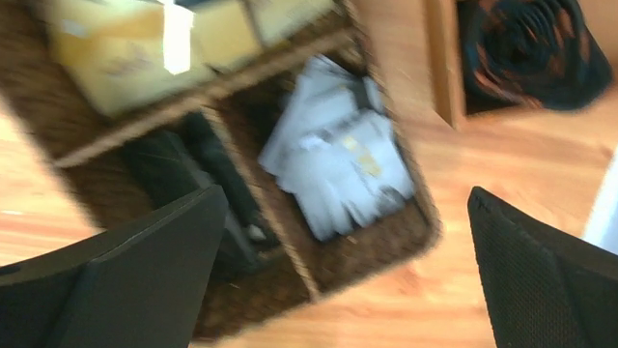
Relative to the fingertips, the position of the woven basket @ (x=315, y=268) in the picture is lower.
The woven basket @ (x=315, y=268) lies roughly 166 mm from the fingertips.
